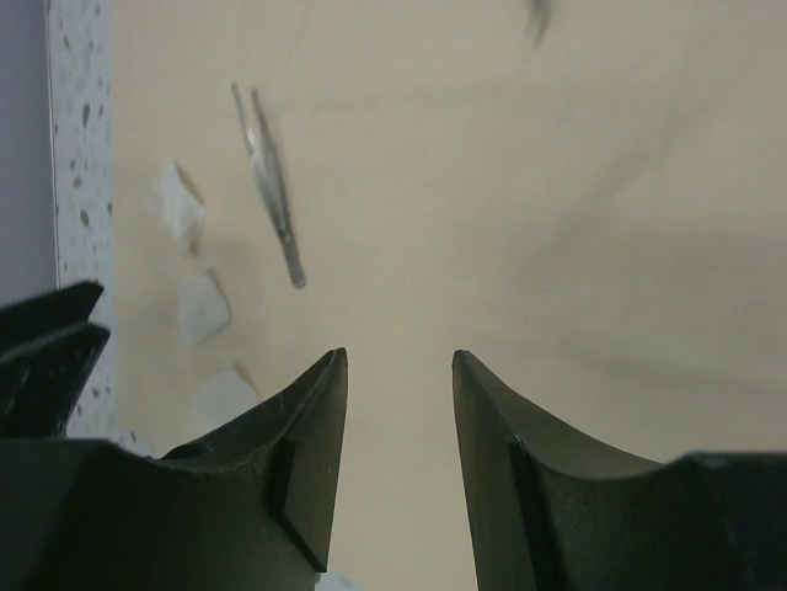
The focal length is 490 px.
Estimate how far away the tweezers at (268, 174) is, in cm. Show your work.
True size ≈ 12.5 cm
Edge pixels: (250, 111), (301, 288)
Size in the image = sqrt((301 - 250)^2 + (288 - 111)^2) = 184 px
Depth = focal length * true size / size in the image = 490 * 12.5 / 184 = 33.3 cm
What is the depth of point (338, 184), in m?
0.286
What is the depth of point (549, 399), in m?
0.225
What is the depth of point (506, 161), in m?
0.225
